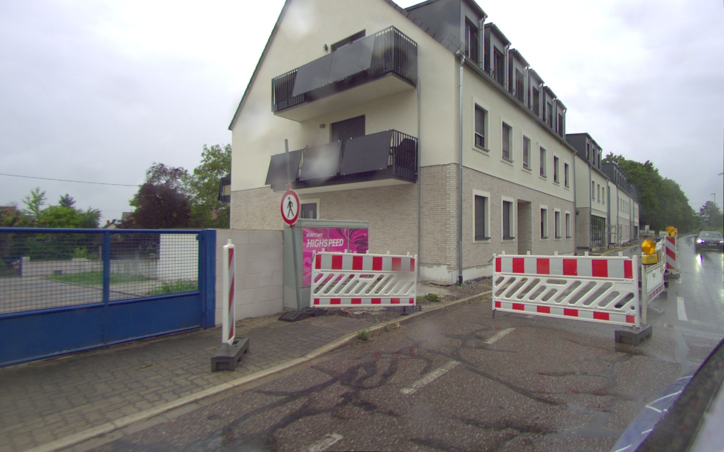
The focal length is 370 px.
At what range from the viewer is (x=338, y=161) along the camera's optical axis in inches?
459

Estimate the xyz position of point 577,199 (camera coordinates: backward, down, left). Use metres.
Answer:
(-23.09, -1.34, -13.60)

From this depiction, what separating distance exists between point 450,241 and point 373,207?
3.05m

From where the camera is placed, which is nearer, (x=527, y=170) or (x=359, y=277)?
(x=359, y=277)

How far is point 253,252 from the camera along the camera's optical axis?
6.52 metres

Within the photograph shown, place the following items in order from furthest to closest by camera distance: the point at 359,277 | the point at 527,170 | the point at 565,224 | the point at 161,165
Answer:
the point at 161,165, the point at 565,224, the point at 527,170, the point at 359,277

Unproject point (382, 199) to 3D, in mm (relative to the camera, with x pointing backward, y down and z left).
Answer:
(-12438, -708, -842)

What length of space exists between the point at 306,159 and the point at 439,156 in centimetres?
445

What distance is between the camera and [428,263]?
1122 cm

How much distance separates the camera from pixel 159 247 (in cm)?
543

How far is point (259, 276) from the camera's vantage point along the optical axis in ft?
21.7

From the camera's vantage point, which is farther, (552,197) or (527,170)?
(552,197)

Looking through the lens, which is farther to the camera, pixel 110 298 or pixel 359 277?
pixel 110 298

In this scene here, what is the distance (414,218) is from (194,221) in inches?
1500

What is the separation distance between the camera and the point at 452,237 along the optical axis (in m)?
10.7

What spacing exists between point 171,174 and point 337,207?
32151mm

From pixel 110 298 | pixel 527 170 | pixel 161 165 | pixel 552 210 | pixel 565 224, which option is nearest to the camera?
pixel 110 298

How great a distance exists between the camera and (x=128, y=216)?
37449mm

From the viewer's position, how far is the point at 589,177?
89.6 ft

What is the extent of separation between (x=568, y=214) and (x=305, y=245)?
1935 cm

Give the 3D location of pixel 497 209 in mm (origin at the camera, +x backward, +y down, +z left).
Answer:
(-13155, -415, -4934)

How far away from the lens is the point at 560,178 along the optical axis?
803 inches

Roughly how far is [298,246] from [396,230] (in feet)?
18.7
